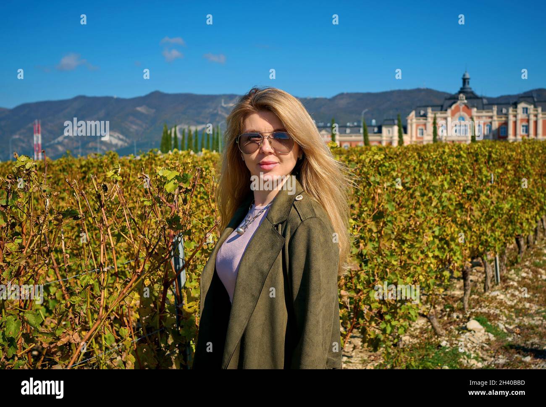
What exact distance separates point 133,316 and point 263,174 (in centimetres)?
144

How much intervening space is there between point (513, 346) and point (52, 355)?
213 inches

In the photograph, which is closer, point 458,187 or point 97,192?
point 97,192

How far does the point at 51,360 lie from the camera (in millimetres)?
2627

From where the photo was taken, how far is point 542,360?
526 cm

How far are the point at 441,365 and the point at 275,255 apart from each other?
4.22m

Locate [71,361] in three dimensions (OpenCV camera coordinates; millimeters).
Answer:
(-982, 766, 2287)

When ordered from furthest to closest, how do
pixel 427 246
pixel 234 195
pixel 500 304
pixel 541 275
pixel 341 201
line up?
pixel 541 275 → pixel 500 304 → pixel 427 246 → pixel 234 195 → pixel 341 201

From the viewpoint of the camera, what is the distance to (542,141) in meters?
16.9

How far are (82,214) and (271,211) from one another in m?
0.99

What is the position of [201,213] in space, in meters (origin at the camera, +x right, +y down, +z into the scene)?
(-0.95, 0.13, 6.26)

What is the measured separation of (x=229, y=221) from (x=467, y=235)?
5.97m

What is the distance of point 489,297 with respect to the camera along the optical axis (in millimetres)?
7781

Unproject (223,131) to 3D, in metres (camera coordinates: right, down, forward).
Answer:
(-0.26, -0.38, 2.47)

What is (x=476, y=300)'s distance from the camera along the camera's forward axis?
7691 mm

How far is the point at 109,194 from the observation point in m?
2.44

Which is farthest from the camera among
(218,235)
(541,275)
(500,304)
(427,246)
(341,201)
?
(541,275)

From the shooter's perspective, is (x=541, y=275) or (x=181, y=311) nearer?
(x=181, y=311)

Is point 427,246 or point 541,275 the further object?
point 541,275

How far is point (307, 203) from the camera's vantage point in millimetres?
1923

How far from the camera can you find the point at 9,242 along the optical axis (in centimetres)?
223

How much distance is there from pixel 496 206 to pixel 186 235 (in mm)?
7086

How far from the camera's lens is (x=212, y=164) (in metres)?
7.80
